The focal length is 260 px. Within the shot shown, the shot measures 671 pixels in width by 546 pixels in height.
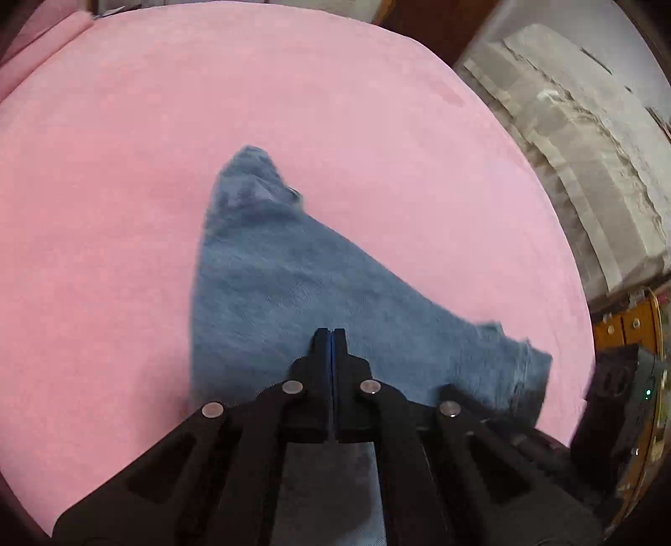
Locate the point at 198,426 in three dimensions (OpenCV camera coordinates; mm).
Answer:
(-40, 47, 59)

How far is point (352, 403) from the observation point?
0.250ft

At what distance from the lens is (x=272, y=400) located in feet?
0.239

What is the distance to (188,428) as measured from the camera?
0.058m

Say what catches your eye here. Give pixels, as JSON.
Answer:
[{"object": "wooden cabinet", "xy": [629, 332]}, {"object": "pink bedsheet", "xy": [126, 168]}]

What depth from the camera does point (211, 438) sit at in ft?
0.183

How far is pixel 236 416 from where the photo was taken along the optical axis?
69 millimetres

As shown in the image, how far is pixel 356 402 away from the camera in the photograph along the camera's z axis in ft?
0.251

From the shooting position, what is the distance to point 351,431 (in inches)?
2.60

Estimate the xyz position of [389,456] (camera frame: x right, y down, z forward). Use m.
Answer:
(0.015, 0.046, 0.051)

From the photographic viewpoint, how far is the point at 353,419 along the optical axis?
69 millimetres
